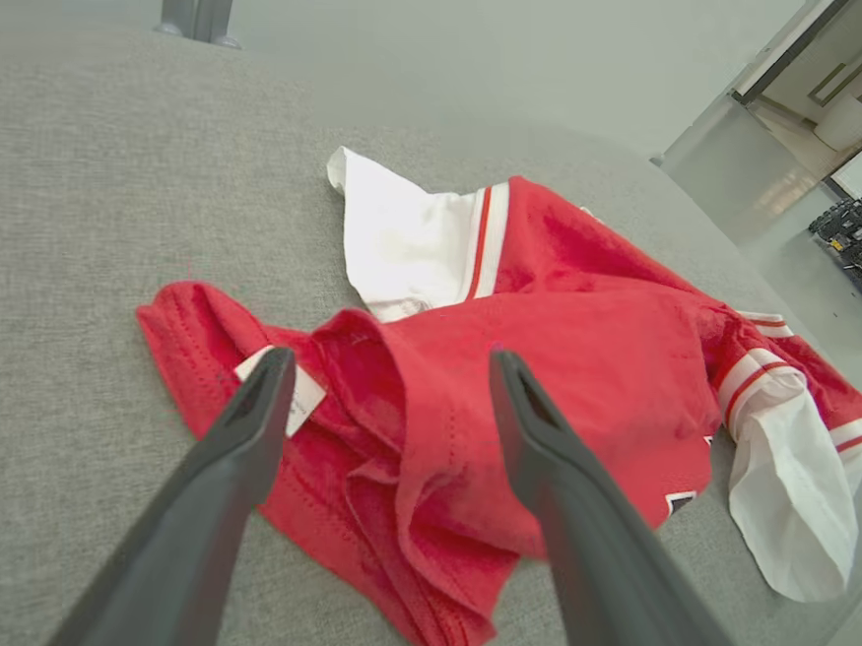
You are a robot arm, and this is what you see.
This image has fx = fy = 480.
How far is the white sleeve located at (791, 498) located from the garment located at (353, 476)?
23.8 cm
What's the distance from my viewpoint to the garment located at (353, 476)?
15.7 cm
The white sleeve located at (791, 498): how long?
12.6 cm
